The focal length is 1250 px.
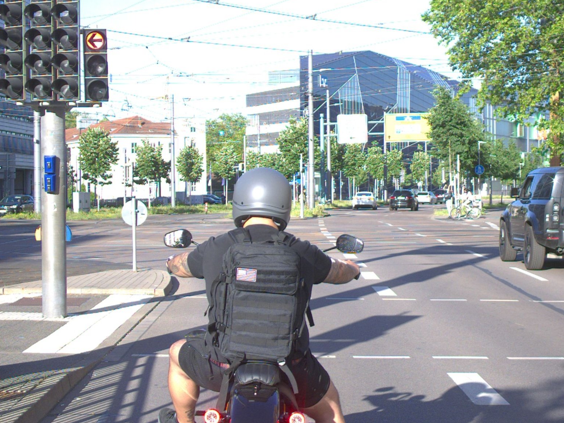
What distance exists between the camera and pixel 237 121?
74.8 meters

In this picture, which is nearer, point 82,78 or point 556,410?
point 556,410

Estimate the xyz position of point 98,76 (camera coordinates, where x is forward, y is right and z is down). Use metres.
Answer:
(13.74, -2.01, -1.47)

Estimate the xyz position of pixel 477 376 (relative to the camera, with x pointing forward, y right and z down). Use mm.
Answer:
(10330, 1614, 1351)

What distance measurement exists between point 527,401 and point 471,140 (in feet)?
217

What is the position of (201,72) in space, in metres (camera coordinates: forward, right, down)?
(42.32, -2.71, -4.65)

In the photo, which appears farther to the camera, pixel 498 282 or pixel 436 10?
pixel 436 10

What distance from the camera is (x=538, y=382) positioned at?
999cm

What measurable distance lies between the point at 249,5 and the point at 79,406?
23906mm

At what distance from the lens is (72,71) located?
1372 cm

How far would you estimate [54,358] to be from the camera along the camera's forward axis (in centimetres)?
1086

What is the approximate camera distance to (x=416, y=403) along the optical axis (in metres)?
8.96

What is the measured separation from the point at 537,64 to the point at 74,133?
53.5m

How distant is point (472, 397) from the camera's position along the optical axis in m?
9.22

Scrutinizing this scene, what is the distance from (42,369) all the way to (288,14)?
19.7 m

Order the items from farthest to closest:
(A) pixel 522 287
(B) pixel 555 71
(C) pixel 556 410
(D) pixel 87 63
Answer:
(B) pixel 555 71 > (A) pixel 522 287 > (D) pixel 87 63 > (C) pixel 556 410

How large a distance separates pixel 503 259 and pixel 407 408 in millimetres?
17728

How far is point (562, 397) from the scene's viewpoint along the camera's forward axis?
9.27 m

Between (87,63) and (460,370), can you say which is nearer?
(460,370)

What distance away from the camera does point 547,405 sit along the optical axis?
8918mm

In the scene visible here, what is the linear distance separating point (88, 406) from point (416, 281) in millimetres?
11967

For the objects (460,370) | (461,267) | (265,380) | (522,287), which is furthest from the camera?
(461,267)

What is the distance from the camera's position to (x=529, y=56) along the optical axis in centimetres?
6700
